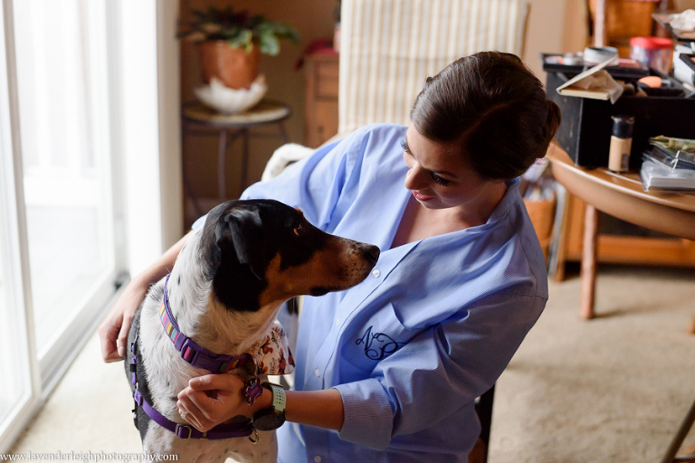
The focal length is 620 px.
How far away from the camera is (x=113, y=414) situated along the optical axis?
188cm

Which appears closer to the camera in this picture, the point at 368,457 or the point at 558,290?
the point at 368,457

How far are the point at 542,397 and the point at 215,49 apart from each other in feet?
6.03

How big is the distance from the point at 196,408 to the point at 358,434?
0.96 ft

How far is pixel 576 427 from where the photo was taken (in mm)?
1946

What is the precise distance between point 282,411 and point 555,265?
2074 mm

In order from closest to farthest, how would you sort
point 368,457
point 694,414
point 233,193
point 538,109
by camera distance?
point 538,109, point 368,457, point 694,414, point 233,193

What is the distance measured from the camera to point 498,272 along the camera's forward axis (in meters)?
1.08

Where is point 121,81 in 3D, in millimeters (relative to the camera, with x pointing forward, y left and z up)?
(2369, 858, 569)

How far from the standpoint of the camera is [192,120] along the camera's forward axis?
2600 mm

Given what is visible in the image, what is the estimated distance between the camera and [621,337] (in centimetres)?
240

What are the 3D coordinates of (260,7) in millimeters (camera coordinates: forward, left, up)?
(3109, 435, 1117)

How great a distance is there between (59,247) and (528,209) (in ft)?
6.22

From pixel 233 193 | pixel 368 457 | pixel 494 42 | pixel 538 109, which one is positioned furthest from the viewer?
pixel 233 193

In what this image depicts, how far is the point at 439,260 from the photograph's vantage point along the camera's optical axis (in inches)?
45.3

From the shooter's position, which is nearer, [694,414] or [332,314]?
[332,314]

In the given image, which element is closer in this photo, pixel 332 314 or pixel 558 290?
pixel 332 314

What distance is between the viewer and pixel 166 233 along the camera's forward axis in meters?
2.51

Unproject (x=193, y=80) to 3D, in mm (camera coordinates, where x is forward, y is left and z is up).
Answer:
(3145, 778, 764)

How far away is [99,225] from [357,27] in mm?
1307

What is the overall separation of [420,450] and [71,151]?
185 cm

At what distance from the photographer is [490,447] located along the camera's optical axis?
1842mm

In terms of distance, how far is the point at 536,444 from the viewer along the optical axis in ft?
6.13
